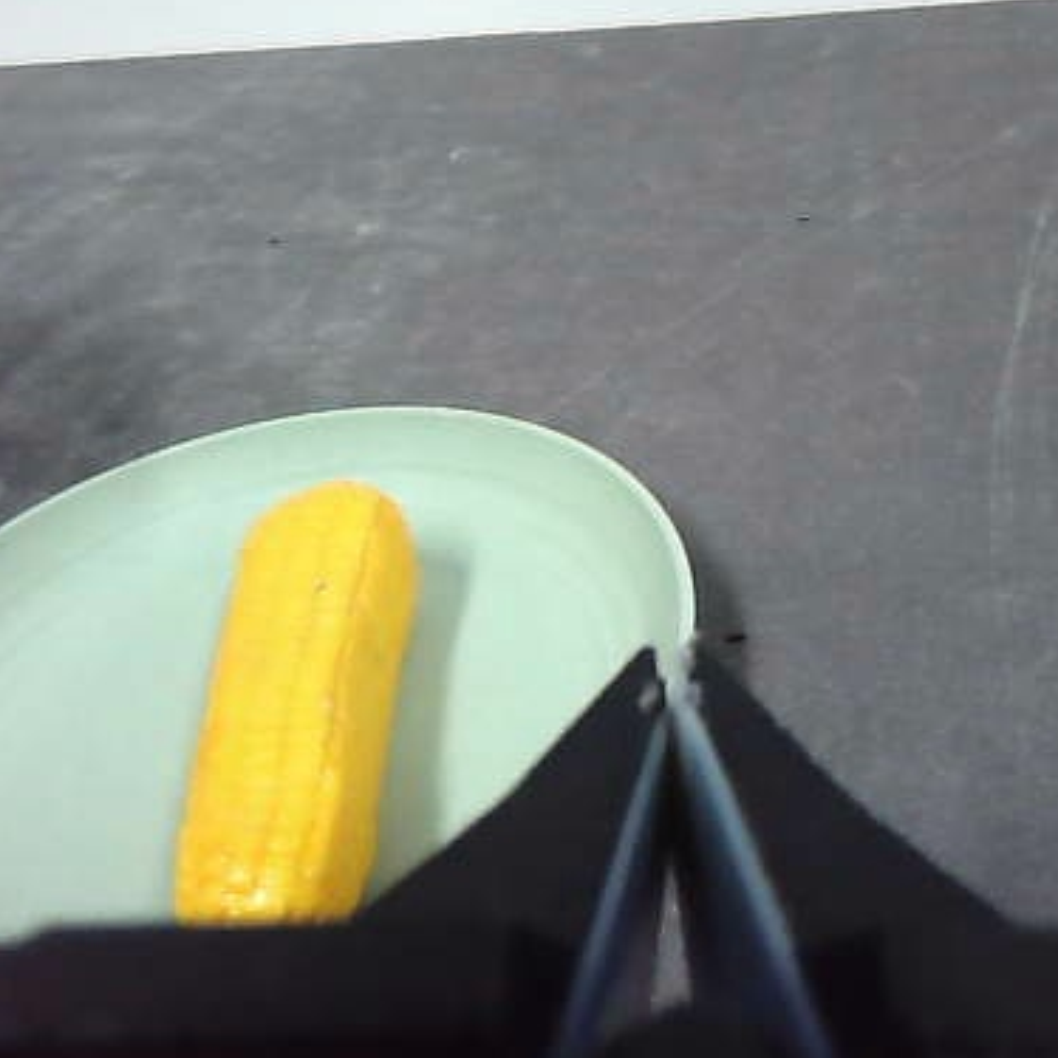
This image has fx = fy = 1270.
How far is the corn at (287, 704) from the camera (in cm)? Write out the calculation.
Actual size ≈ 3.7 cm
Edge pixels: (211, 693), (389, 721)
Size in the image = sqrt((389 - 211)^2 + (721 - 693)^2) = 180 px
Distance = focal length * actual size / size in the image = 1270 * 3.7 / 180 = 26.1 cm
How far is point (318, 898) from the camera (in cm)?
22.7
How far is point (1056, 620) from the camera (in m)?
0.308
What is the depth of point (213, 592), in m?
0.344
